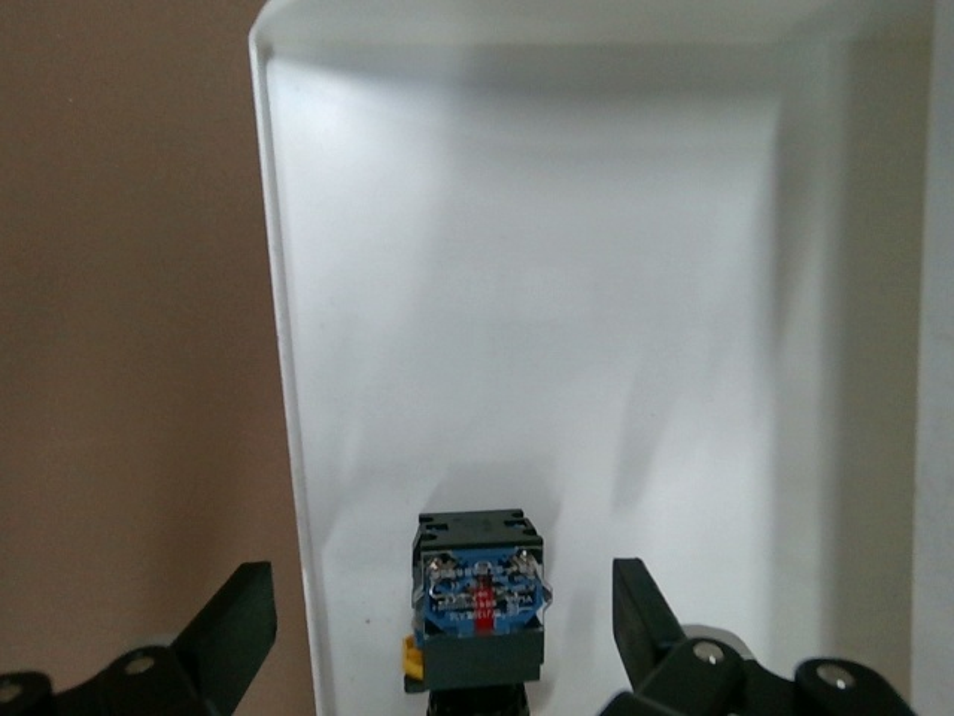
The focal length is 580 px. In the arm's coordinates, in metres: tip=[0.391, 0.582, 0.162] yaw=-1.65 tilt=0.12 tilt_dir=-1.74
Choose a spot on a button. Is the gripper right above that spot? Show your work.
Button: pixel (477, 597)
Spot straight below the gripper: (442, 570)
Error right in the picture ≈ 0.008 m
Error up in the picture ≈ -0.003 m
Picture right, in the arm's axes = (cos(yaw), sin(yaw)) = (cos(-1.65), sin(-1.65)) = (-0.079, -0.997)
Picture up, in the arm's axes = (-sin(yaw), cos(yaw)) = (0.997, -0.079)
Move = error right × picture right + error up × picture up = 0.008 × (-0.079, -0.997) + (-0.003) × (0.997, -0.079) = (-0.004, -0.008) m
Target = tip + move = (0.391, 0.582) + (-0.004, -0.008) = (0.387, 0.574) m
Distance to move = √((-0.004)² + (-0.008)²) = 0.009 m
Lined up (within 0.02 m)? 0.009 < 0.02, so yes
